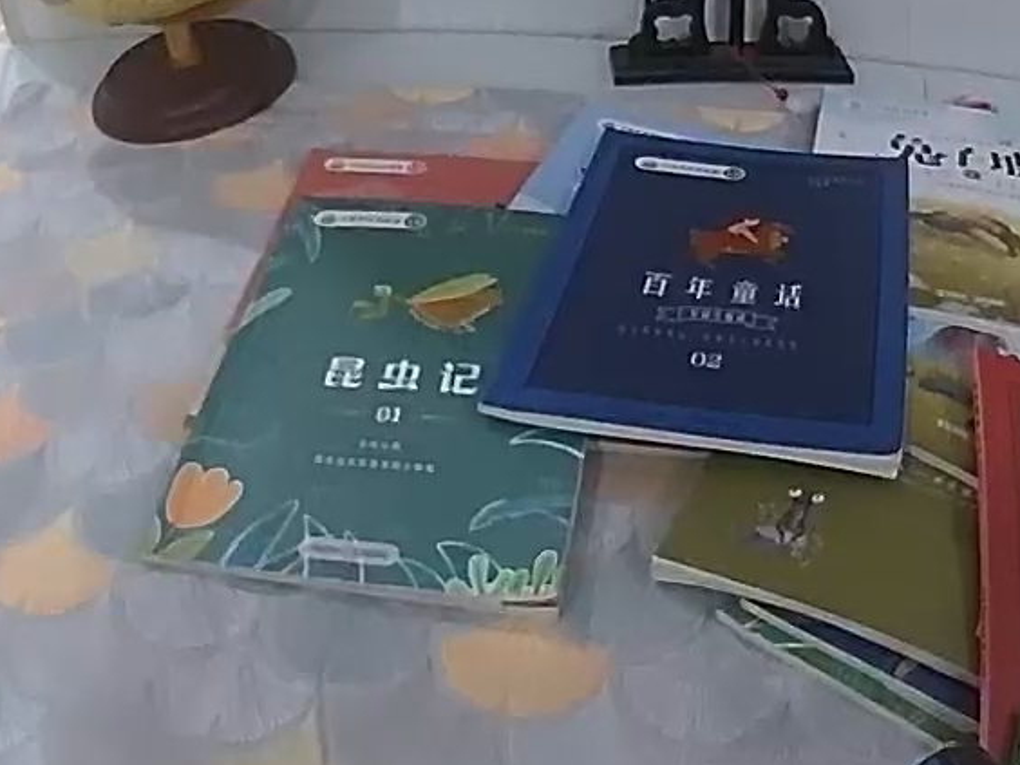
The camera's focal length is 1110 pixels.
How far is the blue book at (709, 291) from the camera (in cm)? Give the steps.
Real size: about 16.1 cm
Edge pixels: (544, 270), (908, 318)
Apparent size = sqrt((908 - 544)^2 + (318 - 270)^2) = 367 px
Depth = focal length * real size / apparent size = 1110 * 16.1 / 367 = 48.7 cm
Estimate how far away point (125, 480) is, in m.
0.452
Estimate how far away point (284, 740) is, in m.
0.364
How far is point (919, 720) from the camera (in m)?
0.339
